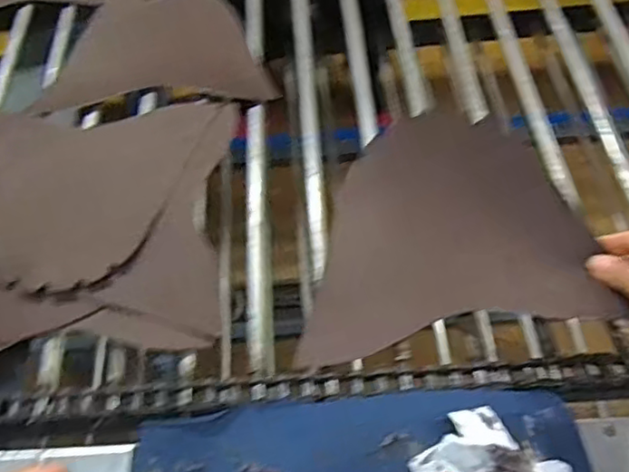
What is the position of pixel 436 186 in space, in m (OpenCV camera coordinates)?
(0.124, -0.051, 0.650)

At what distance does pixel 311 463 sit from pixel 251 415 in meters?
0.06

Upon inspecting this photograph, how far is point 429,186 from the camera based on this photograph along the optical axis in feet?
2.14

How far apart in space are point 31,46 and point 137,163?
247 millimetres

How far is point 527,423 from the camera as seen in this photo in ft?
1.45

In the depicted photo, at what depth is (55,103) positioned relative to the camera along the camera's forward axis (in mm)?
669

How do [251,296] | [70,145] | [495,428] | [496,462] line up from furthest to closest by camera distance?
[70,145]
[251,296]
[495,428]
[496,462]

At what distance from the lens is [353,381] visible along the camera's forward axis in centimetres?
48.7

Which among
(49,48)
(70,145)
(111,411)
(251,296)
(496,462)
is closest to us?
(496,462)

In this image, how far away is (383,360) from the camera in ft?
1.62

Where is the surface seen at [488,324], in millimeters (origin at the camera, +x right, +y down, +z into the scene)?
(137, 70, 502)

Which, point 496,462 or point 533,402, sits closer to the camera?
point 496,462

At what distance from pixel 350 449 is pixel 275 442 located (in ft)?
0.17

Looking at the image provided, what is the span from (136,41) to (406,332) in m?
0.47

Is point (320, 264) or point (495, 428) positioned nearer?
point (495, 428)

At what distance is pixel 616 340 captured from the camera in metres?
0.51

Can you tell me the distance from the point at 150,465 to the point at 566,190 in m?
0.42

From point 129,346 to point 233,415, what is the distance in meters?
0.11

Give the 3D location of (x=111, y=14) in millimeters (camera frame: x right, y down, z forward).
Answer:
(-249, -271, 759)

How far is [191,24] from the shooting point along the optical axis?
73.8cm

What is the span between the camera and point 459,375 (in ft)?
1.60

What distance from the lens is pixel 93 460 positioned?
16.81 inches

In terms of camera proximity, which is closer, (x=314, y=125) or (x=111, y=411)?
(x=111, y=411)
